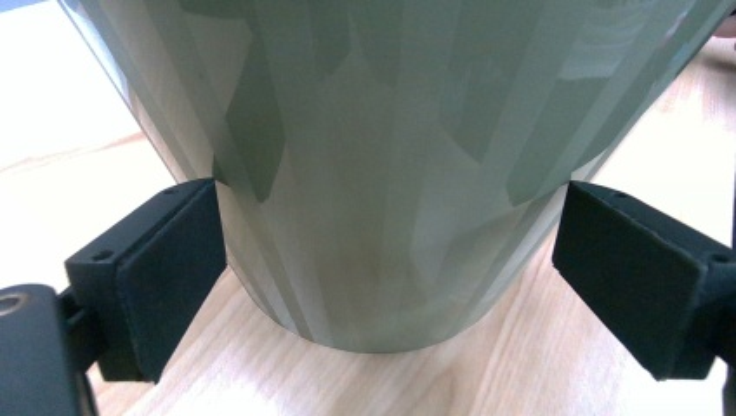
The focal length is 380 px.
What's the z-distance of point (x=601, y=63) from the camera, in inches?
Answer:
2.7 inches
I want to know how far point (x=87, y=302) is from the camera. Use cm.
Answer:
6.1 centimeters
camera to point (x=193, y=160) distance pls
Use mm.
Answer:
86 millimeters
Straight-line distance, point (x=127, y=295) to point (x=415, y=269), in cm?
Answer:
7.7 centimeters
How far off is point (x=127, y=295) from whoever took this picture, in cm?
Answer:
6.1 centimeters
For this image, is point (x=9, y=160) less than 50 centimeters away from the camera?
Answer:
Yes
